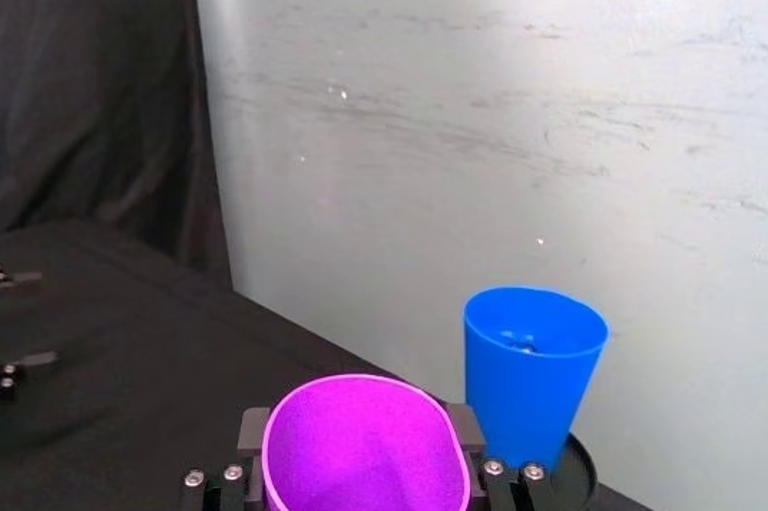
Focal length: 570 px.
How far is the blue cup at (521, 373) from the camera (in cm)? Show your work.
Physical size ≈ 5.4 cm
Opposite edges: (465, 350), (582, 399)
Size in pixels = √((582 − 465)² + (399 − 350)²) = 127 px
Distance from the camera = focal length × physical size ÷ size in pixels = 570 × 5.4 ÷ 127 = 24.2 cm
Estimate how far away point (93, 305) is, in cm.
62.4
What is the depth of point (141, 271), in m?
0.706
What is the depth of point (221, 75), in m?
1.018
